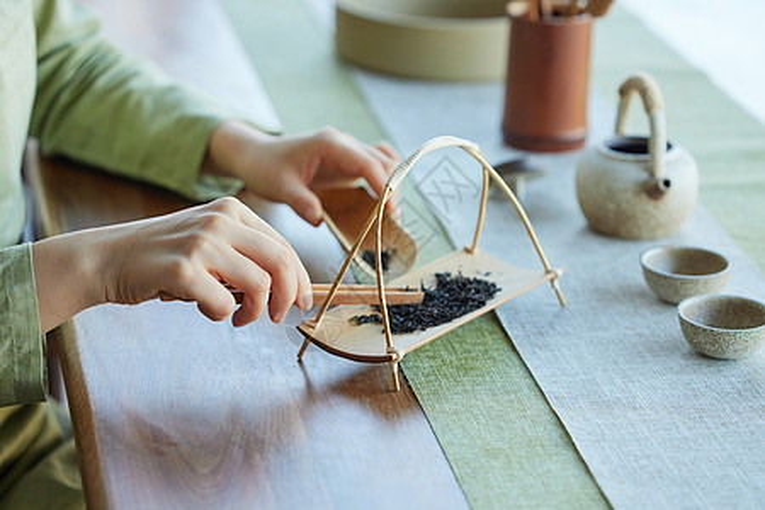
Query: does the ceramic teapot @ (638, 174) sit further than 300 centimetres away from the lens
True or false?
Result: False
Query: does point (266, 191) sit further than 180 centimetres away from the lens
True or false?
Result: False
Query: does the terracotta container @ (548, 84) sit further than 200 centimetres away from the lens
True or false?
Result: False
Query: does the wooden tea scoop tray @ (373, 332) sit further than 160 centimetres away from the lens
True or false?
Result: False
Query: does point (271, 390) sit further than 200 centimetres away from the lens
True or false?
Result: False
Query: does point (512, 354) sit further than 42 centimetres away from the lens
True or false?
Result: True
